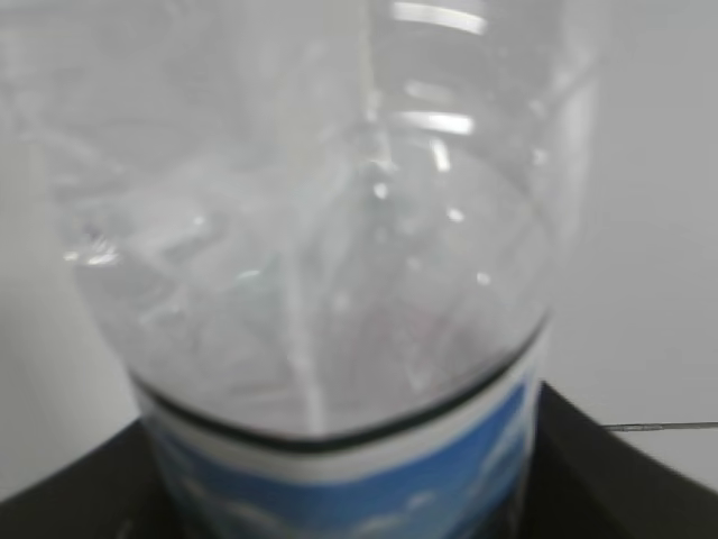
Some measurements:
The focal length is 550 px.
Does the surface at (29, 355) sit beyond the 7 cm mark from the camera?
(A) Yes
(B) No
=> (A)
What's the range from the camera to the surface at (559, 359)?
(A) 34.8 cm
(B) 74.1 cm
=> (A)
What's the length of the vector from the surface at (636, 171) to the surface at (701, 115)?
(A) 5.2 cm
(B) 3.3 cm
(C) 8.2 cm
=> (A)
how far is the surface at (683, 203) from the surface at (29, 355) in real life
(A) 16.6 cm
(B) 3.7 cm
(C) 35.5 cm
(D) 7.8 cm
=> (C)
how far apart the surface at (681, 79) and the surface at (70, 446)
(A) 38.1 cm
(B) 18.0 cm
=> (A)
